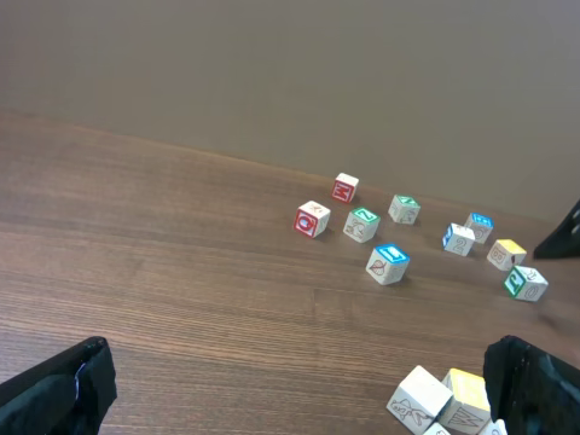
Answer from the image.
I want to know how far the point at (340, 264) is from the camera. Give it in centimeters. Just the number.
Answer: 43.3
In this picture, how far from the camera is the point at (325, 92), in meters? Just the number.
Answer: 0.574
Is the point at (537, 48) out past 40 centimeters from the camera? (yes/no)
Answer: Yes
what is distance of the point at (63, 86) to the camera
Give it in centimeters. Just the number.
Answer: 56.7
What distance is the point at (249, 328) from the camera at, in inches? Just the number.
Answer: 12.8
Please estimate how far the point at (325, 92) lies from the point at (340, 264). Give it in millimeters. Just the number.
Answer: 274
